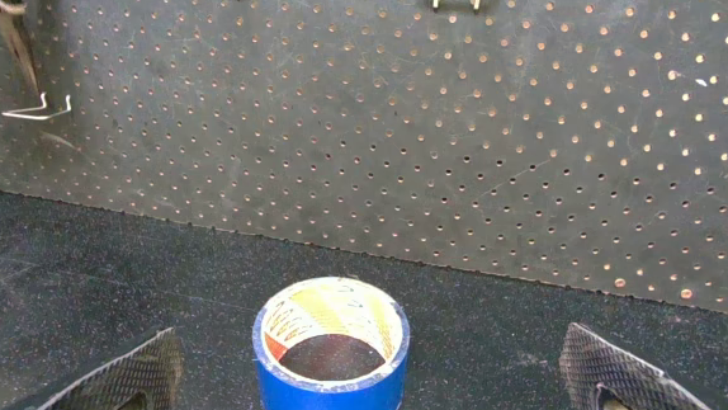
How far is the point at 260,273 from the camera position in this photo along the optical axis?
362 mm

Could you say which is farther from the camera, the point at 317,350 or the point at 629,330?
the point at 629,330

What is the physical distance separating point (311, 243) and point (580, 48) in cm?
27.4

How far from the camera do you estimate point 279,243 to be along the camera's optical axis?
402 mm

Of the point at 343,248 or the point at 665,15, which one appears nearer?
the point at 665,15

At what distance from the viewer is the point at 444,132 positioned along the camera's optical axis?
32.8cm

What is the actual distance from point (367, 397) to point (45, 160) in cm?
43.3

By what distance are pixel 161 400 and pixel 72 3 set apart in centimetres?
40.6

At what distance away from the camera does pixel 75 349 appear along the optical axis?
0.940ft

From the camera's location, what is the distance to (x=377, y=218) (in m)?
0.374

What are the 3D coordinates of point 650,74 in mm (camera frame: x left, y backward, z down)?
(-195, -277, -89)

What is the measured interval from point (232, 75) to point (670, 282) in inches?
15.78

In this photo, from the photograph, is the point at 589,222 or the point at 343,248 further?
the point at 343,248

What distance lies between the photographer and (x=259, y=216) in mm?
404

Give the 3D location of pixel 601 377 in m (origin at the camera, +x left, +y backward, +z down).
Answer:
(-0.048, -0.081, 0.034)

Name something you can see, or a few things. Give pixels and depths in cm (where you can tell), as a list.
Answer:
- bare wire hook [42, 107]
- wrench [13, 36]: 37.7 cm
- tape roll [332, 345]: 29.6 cm

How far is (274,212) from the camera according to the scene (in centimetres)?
39.8

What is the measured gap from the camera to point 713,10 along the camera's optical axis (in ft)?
0.835
